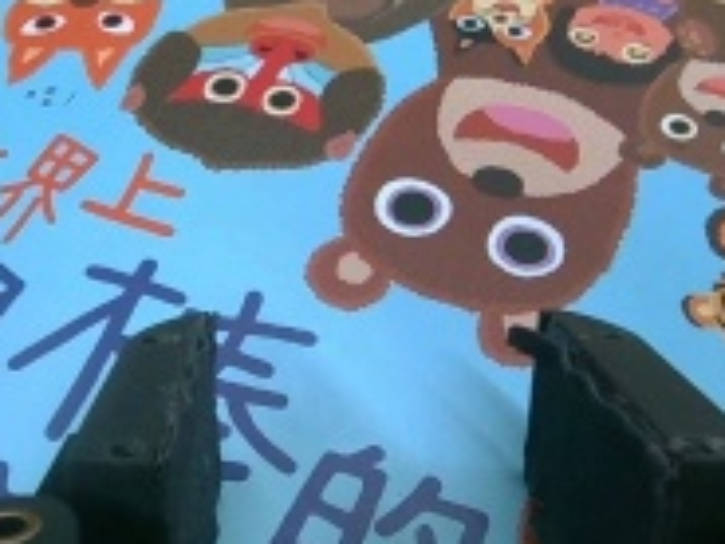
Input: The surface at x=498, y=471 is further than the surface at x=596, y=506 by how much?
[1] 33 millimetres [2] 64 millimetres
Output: 1
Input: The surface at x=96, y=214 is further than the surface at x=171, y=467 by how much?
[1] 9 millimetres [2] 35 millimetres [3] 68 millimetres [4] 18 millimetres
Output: 3
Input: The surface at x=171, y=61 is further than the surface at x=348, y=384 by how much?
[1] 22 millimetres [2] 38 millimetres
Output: 2
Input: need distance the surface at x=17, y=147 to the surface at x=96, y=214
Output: 22 millimetres
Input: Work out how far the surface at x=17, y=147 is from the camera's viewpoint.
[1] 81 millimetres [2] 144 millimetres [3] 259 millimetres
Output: 2
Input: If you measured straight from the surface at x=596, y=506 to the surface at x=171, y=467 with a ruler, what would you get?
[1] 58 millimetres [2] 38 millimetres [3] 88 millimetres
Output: 2
